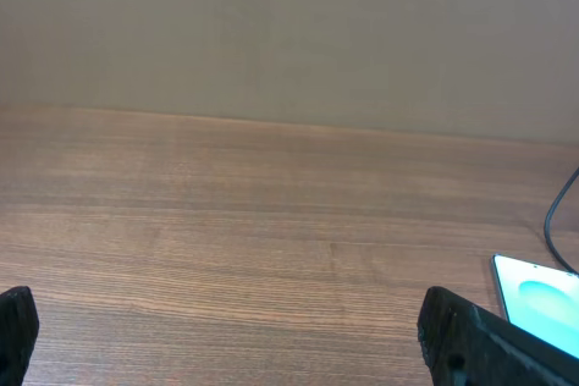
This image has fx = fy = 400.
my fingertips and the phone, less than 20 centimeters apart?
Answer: No
